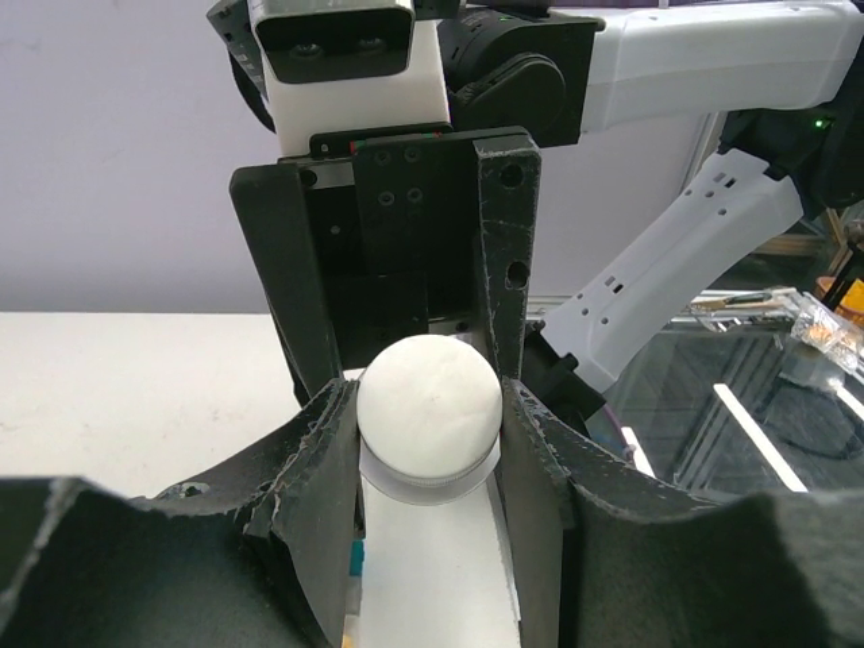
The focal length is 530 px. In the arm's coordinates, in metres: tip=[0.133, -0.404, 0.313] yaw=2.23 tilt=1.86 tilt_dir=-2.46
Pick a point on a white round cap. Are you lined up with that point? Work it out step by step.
White round cap: at (429, 392)
Spot straight below the gripper: (432, 393)
Offset right in the image ≈ -0.001 m
Offset up in the image ≈ -0.008 m
Image right, in the arm's axes = (cos(yaw), sin(yaw)) = (cos(2.23), sin(2.23)) = (-0.612, 0.790)
Image up, in the arm's axes = (-sin(yaw), cos(yaw)) = (-0.790, -0.612)
Move = offset right * image right + offset up * image up = -0.001 * (-0.612, 0.790) + (-0.008) * (-0.790, -0.612) = (0.007, 0.004) m
New position = tip + move = (0.133, -0.404) + (0.007, 0.004) = (0.140, -0.400) m
Distance to move = sqrt(0.007^2 + 0.004^2) = 0.008 m
Lined up (within 0.02 m)? 0.008 < 0.02, so yes
